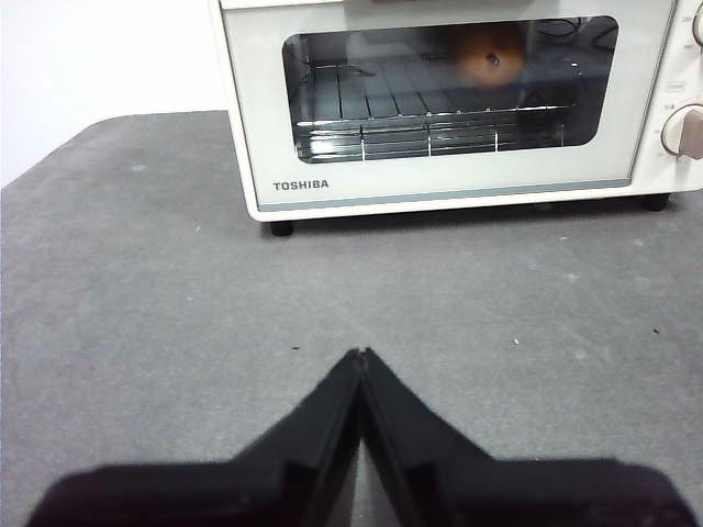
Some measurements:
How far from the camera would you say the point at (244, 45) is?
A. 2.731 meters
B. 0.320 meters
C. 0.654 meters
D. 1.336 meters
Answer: B.
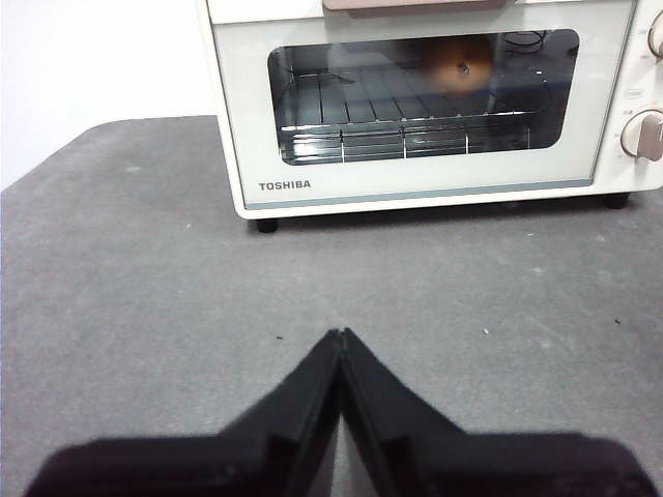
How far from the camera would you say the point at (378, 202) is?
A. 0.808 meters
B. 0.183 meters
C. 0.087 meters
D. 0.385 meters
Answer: D.
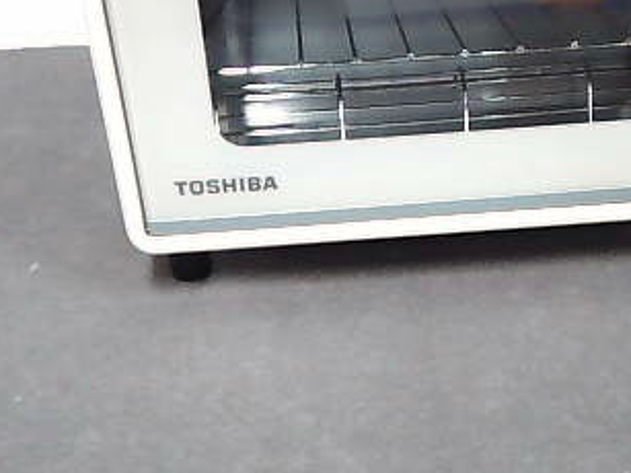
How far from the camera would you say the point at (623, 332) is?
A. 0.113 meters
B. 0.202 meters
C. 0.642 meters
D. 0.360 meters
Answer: D.
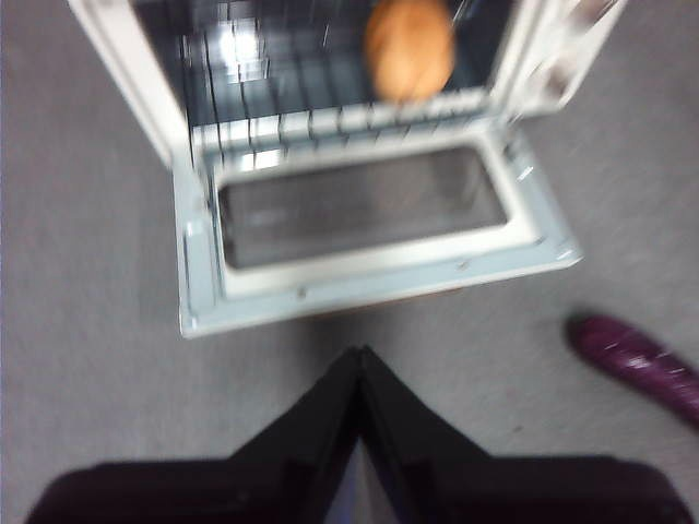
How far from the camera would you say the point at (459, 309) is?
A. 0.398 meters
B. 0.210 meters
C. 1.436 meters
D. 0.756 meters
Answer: A.
